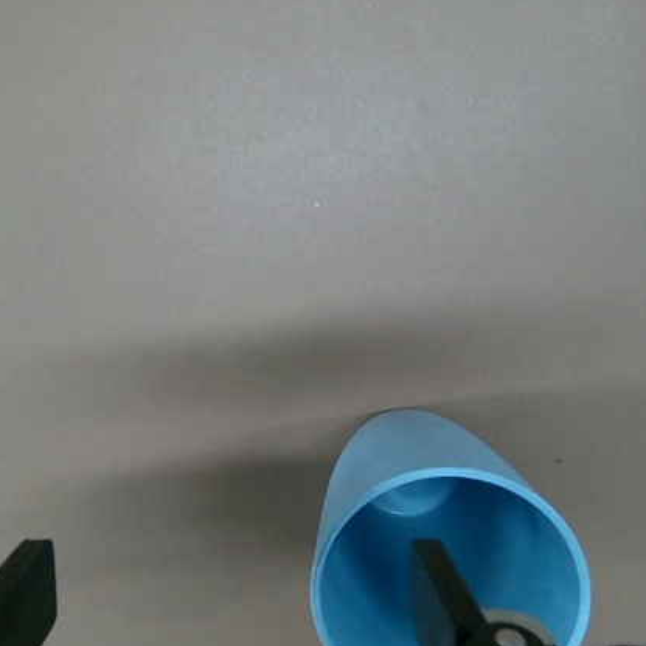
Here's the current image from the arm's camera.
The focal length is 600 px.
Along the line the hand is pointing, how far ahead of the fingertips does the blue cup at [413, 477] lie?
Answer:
~16 millimetres
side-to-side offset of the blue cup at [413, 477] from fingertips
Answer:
52 millimetres right
